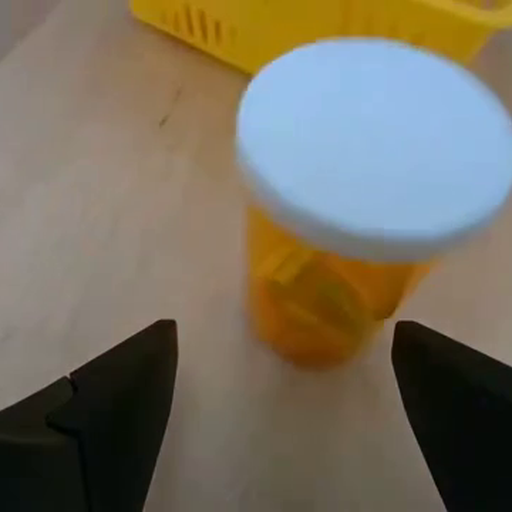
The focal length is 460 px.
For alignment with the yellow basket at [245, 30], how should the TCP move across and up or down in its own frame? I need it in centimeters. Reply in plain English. It's 0.5 cm to the left and 7.7 cm up in the gripper's frame.
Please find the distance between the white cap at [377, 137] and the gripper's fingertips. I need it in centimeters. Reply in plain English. Around 5.4 cm, I'd say.
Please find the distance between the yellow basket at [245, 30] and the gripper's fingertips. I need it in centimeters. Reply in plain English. Around 11.7 cm, I'd say.
